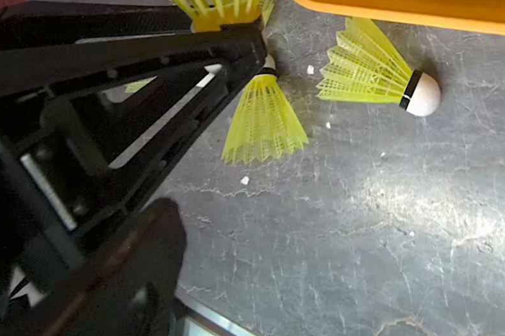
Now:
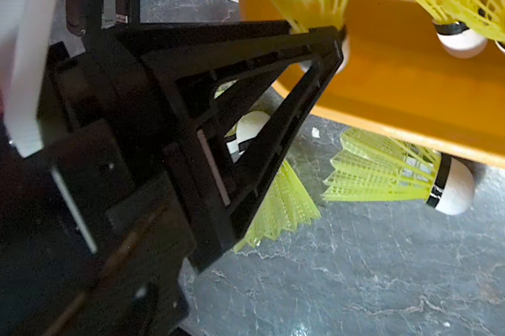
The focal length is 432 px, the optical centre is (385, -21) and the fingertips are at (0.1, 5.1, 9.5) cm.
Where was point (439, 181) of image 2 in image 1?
[410, 88]
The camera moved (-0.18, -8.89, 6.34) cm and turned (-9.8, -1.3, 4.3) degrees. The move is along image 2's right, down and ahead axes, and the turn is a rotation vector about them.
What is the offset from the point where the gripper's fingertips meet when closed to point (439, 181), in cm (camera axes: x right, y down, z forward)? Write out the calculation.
Match in image 1: (410, 88)
Lens distortion: small
Corrected for the turn = (410, 88) rotated by (9.8, 1.3, -4.3) degrees = (424, 10)
Disparity in y = 10 - 181 = -171 px
Pixels from centre = 10 - (-21) = 31 px
Depth = (focal length * move down - pixels from centre * move ahead) / disparity = (432 * (-8.89) - 31 * 6.34) / (-171) = (-3840.48 - 196.54) / (-171) = -4037.02 / (-171) = 23.6 cm
Right of the camera ≈ 2.9 cm
Down from the camera ≈ 10.3 cm
Offset = (right, down, depth) - fingertips = (2.9, 10.3, 23.6) - (0.1, 5.1, 9.5) = (2.8, 5.2, 14.1) cm
Would closing now pinch that exact spot? no
